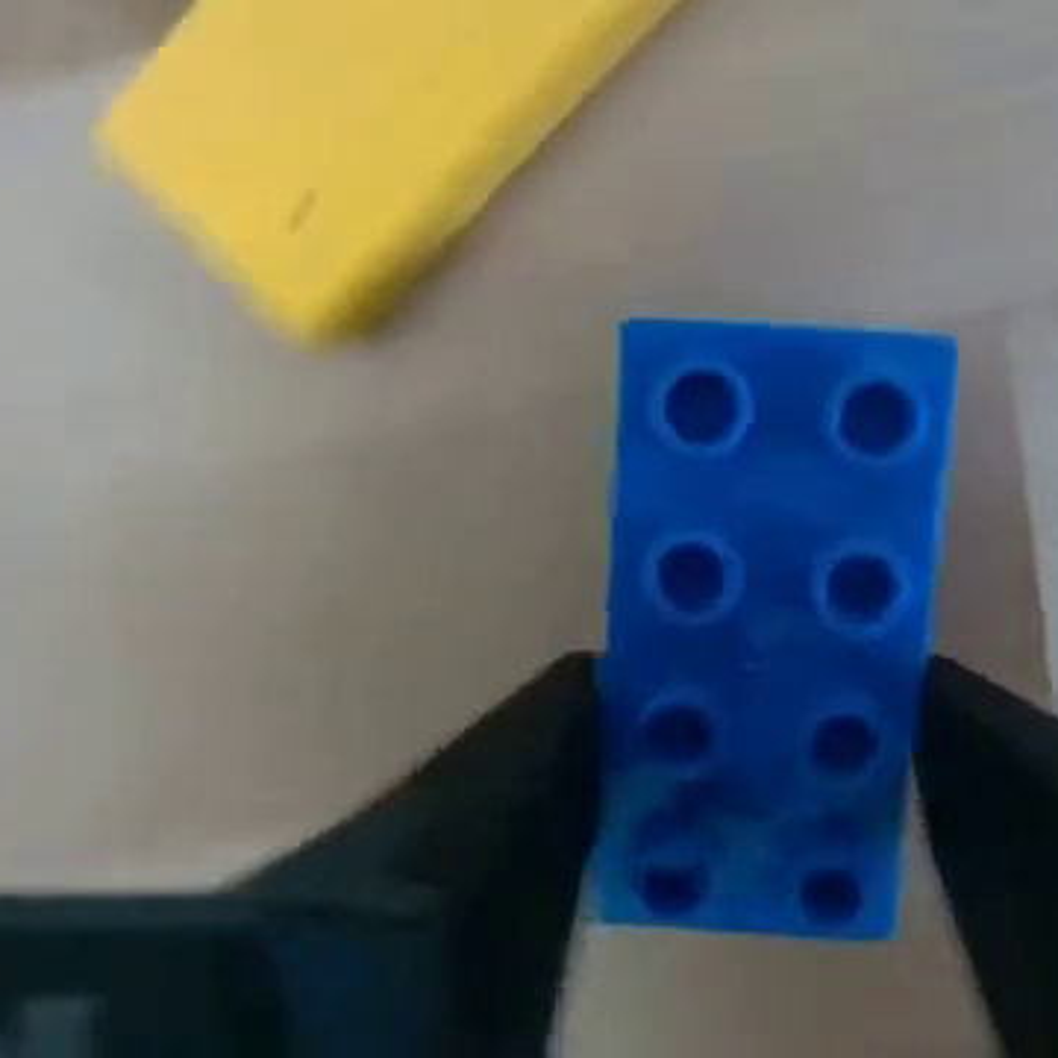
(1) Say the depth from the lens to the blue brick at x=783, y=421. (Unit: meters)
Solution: The camera is 0.084 meters from the blue brick at x=783, y=421.
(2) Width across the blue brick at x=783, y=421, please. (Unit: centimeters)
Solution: I'd put it at 3.0 centimeters.
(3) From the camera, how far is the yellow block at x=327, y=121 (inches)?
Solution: Depth: 3.6 inches.
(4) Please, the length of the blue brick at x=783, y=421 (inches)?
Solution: 2.3 inches, roughly.
